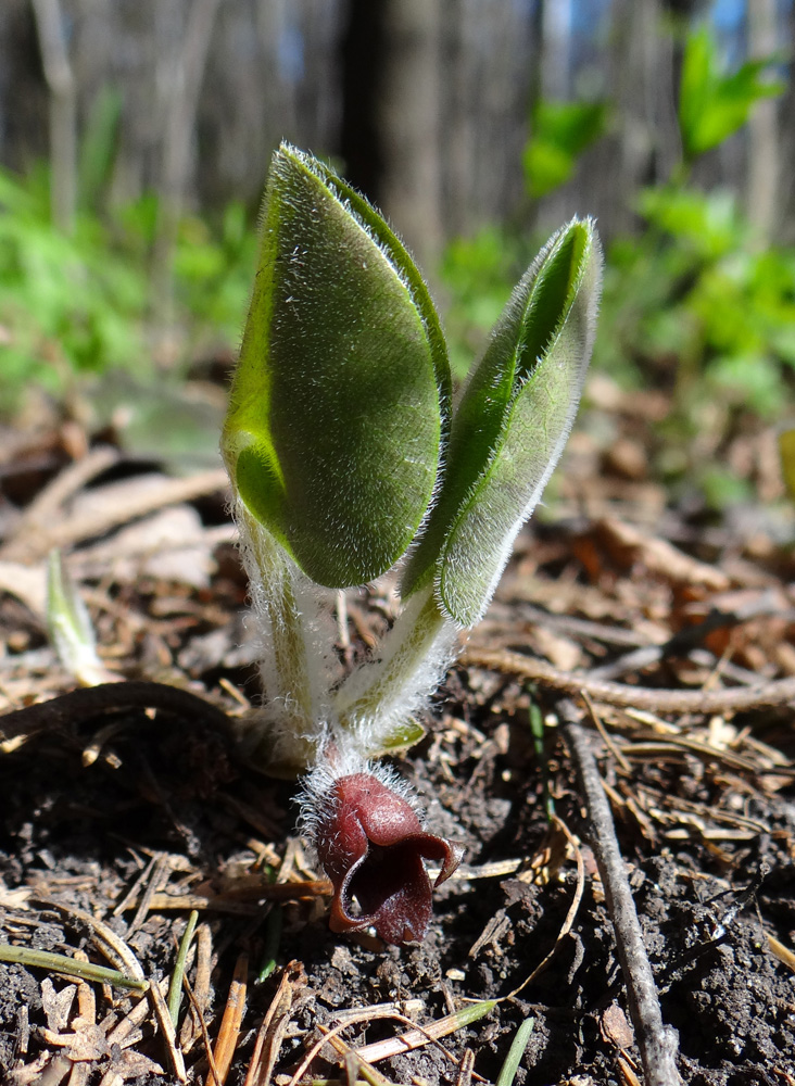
Where along the depth axis is the small green sprout located at (379, 497), counting from the camera (m)? The camera is 0.121m from the small green sprout located at (379, 497).
Where along the depth axis is the pale green stem located at (286, 648), counting from the camera (m)? The camera is 0.134m from the pale green stem located at (286, 648).
Where along the depth axis is the rolled green leaf located at (336, 380), counting from the camera (m)? The camera is 0.118m from the rolled green leaf located at (336, 380).
Where along the depth axis is the dark red flower located at (379, 858), counting from the camera (m)? The camera is 0.126m from the dark red flower located at (379, 858).
Where along the depth axis is the surface at (160, 837), counting from the camera (m)? The camera is 0.140m from the surface at (160, 837).
Where along the depth axis is the surface at (245, 422), counting from the camera (m)? The camera is 0.123m from the surface at (245, 422).
Could you estimate how far the surface at (212, 861) is from the camera (m)? Looks like 0.138m.
So how far away from us is the surface at (257, 913) in this picture (m)? It's about 0.132m away.
